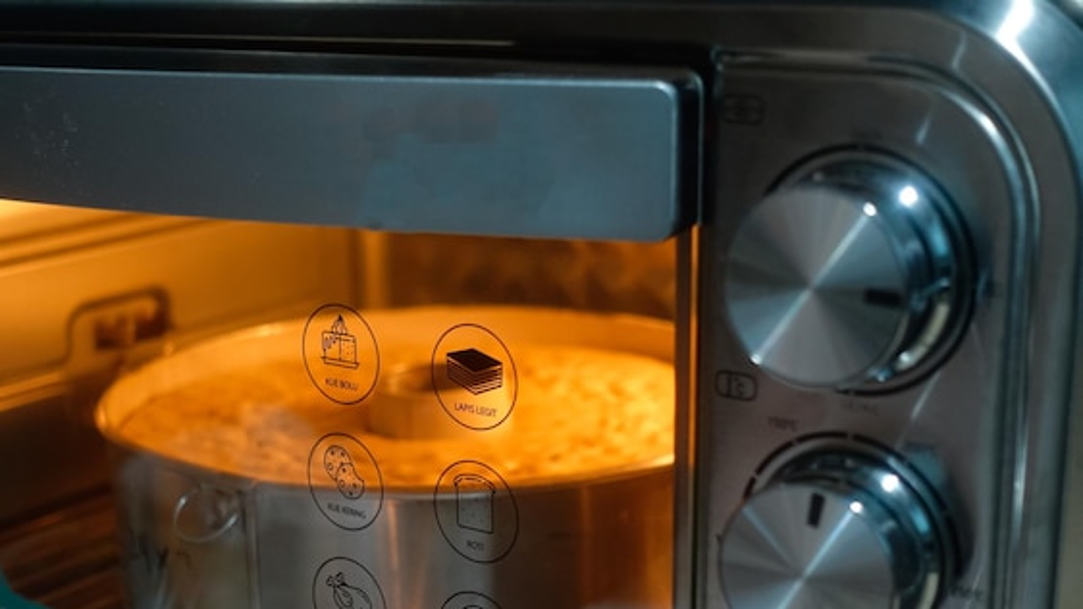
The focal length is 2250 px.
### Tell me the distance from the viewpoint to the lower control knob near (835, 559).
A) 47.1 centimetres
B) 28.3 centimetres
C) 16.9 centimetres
A) 47.1 centimetres

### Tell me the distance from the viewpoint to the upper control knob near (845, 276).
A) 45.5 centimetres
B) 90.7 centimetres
A) 45.5 centimetres

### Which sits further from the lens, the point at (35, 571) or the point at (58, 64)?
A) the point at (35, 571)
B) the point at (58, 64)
A) the point at (35, 571)

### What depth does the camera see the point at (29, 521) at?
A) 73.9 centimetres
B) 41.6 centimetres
A) 73.9 centimetres

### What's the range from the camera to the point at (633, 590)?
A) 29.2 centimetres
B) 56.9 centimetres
B) 56.9 centimetres

